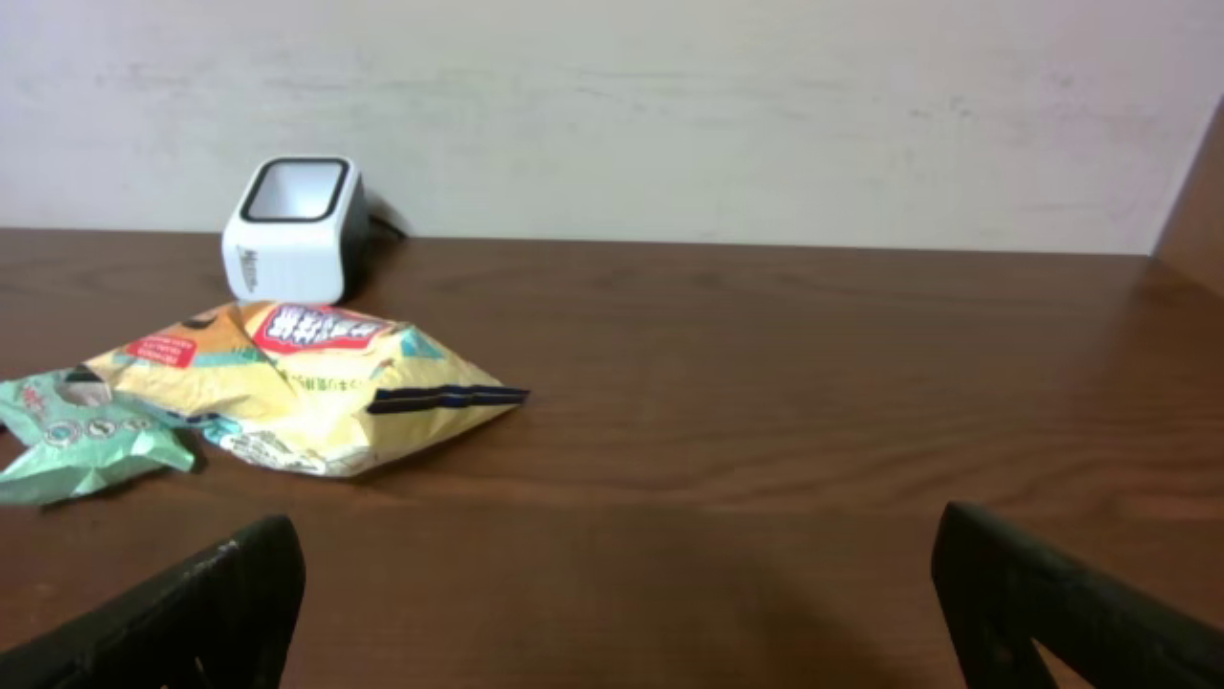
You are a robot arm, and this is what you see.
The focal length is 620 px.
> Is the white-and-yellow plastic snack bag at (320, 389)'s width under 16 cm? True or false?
True
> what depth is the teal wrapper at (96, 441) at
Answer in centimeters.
31.1 cm
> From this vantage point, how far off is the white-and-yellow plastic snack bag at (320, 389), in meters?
0.326 m
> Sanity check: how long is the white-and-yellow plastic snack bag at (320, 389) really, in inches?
8.8 in
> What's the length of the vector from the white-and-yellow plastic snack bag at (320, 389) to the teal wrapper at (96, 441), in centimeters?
11.1 cm
